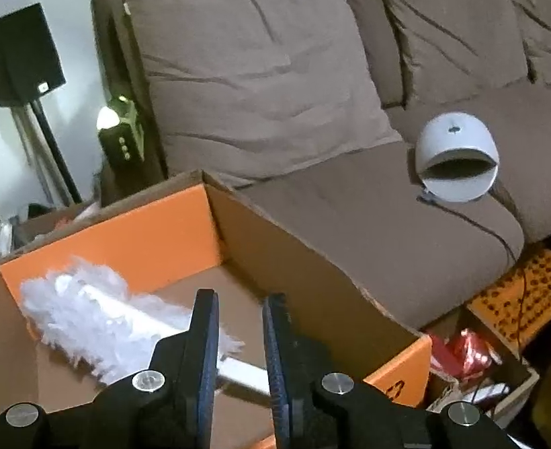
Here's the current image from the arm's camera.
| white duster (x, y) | (91,318) |
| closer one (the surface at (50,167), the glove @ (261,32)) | can't see any glove |
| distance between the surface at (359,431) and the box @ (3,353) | 12.4 inches |
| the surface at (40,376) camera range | 12.6 inches |
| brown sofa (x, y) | (382,124) |
